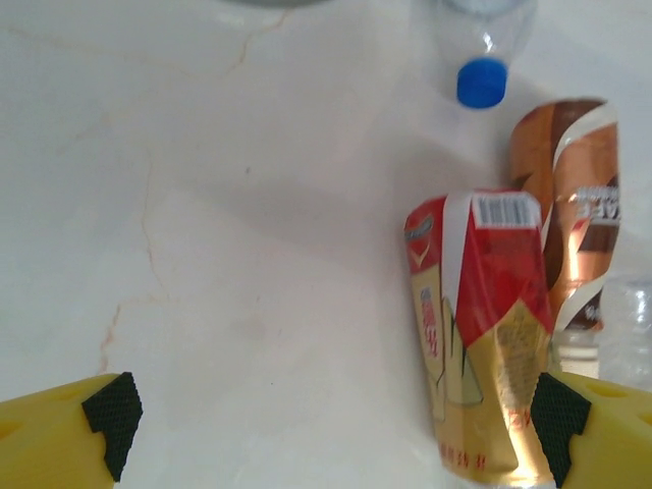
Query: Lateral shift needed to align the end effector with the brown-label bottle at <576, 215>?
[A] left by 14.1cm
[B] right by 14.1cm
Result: [B]
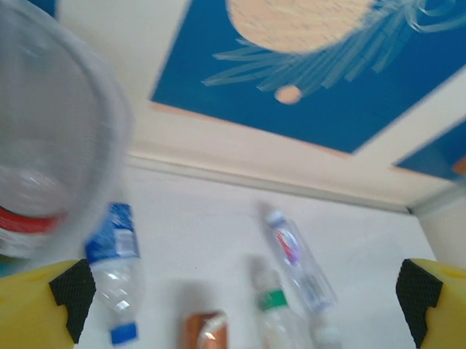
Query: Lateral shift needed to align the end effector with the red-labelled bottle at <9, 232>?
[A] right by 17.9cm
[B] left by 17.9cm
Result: [B]
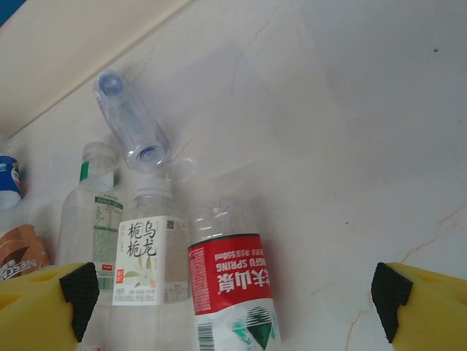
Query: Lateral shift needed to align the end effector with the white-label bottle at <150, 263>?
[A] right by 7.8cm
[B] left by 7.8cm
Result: [B]
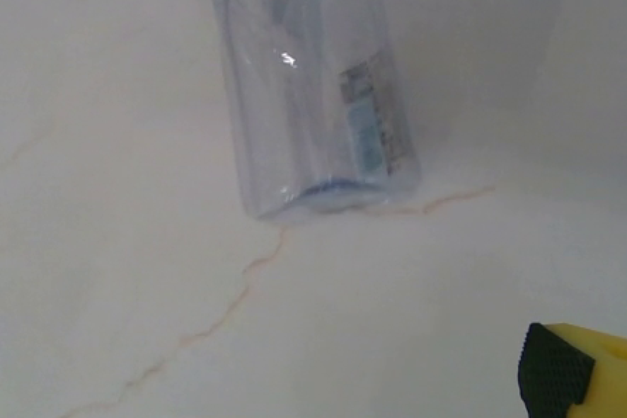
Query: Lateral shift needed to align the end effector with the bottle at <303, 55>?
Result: right by 2.0cm
